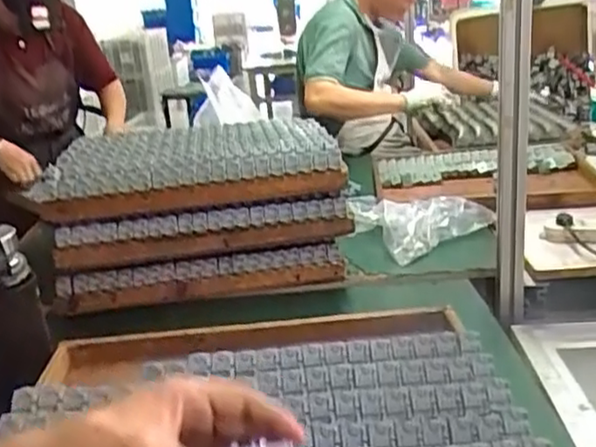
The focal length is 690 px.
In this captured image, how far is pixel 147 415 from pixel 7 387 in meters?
0.624

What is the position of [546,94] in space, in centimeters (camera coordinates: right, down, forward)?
(89.7, -46.4, 243.6)

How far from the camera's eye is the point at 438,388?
64.4 centimetres

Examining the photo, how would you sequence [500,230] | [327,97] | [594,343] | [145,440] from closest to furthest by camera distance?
[145,440] < [594,343] < [500,230] < [327,97]

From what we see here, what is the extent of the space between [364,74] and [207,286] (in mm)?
916

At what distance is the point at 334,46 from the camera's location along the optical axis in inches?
73.78

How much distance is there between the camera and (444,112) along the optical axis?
204.0 cm

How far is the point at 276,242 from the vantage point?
117.1cm

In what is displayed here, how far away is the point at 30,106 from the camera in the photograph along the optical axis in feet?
6.310

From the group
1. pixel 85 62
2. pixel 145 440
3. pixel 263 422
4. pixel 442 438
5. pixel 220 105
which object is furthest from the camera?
pixel 85 62

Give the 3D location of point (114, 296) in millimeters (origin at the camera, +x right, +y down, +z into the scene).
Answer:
(-307, 122, 1166)

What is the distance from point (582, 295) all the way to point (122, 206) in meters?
0.790

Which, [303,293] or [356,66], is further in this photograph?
[356,66]

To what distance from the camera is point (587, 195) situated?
1.436 m

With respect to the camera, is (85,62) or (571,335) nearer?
(571,335)

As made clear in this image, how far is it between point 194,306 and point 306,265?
0.666ft

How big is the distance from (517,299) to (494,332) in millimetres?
221

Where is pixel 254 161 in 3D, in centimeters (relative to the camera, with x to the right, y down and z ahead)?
(-7.1, -10.0, 112.2)

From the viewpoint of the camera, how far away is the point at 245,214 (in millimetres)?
1144

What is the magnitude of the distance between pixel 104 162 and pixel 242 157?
235 millimetres

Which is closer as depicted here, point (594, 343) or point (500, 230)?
point (594, 343)

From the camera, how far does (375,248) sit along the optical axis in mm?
1302

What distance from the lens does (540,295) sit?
118.9 cm
